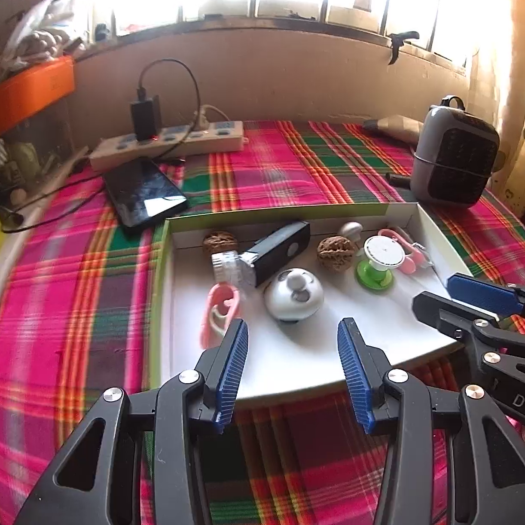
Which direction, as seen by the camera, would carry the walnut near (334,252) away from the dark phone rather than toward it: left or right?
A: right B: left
A
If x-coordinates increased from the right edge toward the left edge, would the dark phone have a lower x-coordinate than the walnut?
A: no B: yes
A
